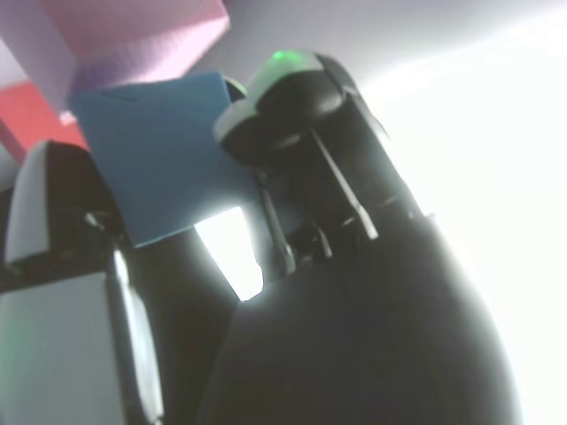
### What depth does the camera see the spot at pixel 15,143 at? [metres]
0.231 m.

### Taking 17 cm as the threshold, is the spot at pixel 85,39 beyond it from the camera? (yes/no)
No.

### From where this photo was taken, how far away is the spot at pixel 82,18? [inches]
3.7 in.

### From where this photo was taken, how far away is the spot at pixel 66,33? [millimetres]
92 mm.

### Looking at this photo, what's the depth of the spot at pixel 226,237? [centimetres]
52.2 cm.

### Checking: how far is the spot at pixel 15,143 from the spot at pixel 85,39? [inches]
8.3 in.

